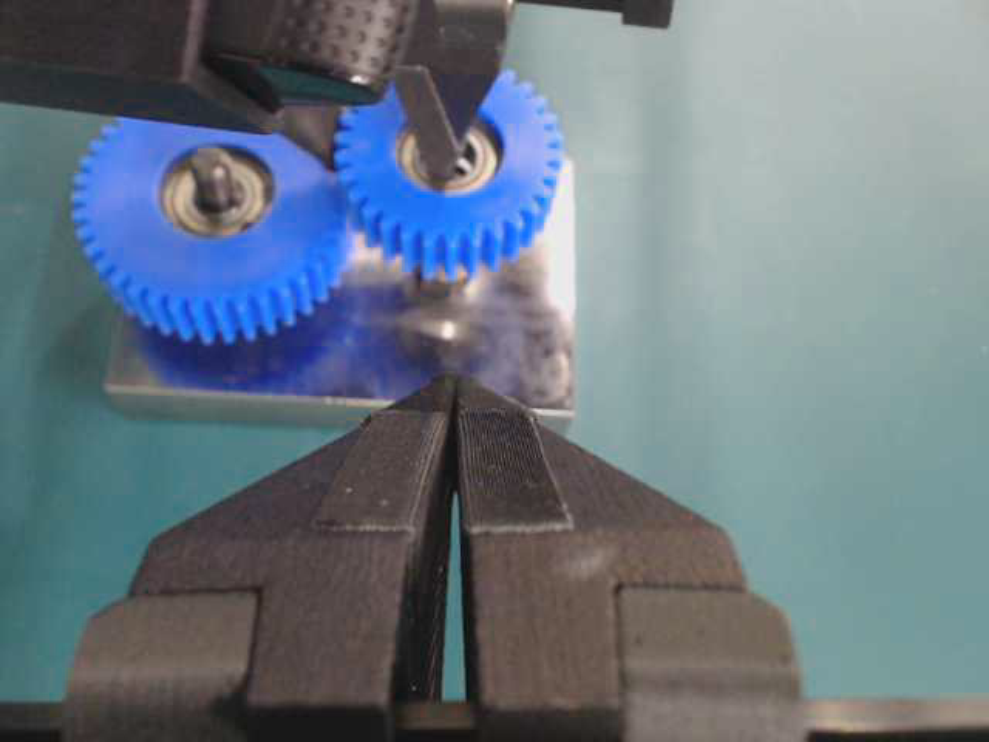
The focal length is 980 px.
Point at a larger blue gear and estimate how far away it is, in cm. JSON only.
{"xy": [190, 286], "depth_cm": 26.1}
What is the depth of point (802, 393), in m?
0.344
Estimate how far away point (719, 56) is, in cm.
41.0
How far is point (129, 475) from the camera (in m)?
0.314
